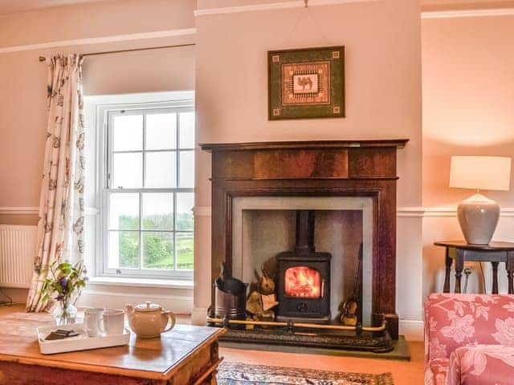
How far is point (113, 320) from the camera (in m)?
1.743
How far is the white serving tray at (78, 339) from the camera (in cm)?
166.1
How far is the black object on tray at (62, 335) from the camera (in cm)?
170.8
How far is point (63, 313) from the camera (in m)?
1.911
